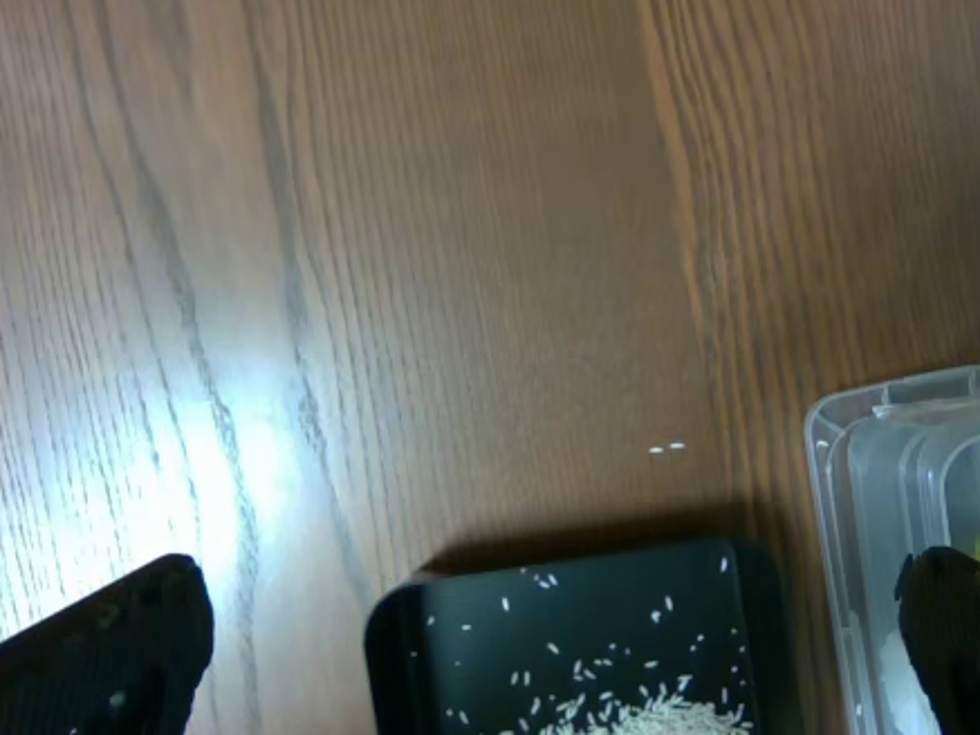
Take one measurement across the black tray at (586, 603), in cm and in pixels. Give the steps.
Actual size ≈ 20.8 cm
Edges: (366, 636), (788, 636)
Apparent size = 788 - 366 = 422 px
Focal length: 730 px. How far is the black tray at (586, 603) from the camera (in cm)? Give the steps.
Depth = focal length × actual size / apparent size = 730 × 20.8 / 422 = 36.0 cm
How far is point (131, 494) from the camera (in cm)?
35.3
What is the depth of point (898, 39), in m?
0.373
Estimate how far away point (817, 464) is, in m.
0.367
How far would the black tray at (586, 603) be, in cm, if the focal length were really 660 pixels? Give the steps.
Depth = focal length × actual size / apparent size = 660 × 20.8 / 422 = 32.5 cm
